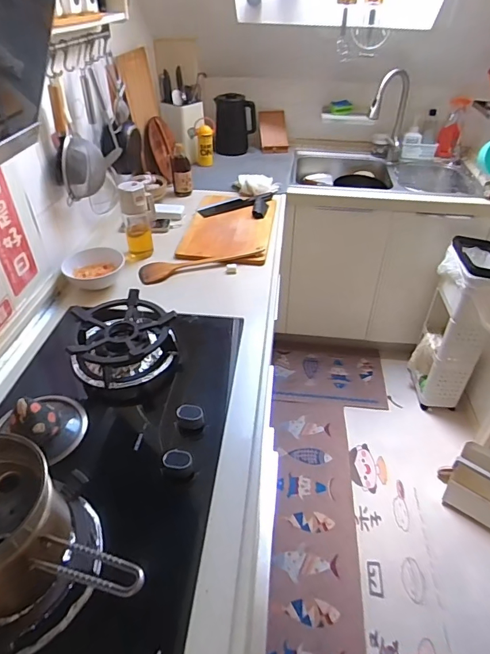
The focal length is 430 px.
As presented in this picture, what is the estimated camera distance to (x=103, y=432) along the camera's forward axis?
136.1cm

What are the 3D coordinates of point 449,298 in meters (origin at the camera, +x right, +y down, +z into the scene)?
(0.748, -0.105, 1.552)

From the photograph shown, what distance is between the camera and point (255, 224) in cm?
136.6

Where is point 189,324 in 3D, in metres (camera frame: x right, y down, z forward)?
(-0.132, -0.009, 1.036)

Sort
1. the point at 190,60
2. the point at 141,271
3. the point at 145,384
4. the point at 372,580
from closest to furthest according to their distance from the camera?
1. the point at 145,384
2. the point at 141,271
3. the point at 372,580
4. the point at 190,60

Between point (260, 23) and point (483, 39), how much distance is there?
87.9 cm

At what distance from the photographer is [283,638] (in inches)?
49.06

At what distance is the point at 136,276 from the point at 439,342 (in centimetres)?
117.9

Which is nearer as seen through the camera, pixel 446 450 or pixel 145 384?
pixel 145 384

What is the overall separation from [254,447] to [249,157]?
4.721ft

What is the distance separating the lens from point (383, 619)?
1.27m

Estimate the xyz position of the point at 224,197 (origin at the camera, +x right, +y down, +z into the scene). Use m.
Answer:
(-0.073, -0.475, 1.555)

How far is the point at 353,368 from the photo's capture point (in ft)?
6.63

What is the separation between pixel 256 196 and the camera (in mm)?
1514

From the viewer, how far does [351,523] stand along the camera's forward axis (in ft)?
4.86

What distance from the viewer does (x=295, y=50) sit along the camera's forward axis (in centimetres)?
159.2

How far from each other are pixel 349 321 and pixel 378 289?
0.665 feet

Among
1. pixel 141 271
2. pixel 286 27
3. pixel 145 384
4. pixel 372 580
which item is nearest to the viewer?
pixel 145 384

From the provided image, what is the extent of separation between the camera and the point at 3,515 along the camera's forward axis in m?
0.53

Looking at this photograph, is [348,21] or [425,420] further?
[425,420]

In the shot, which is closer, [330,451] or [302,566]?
[302,566]

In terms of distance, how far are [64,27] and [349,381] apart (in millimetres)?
1618

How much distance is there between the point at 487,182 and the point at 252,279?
1.04 meters
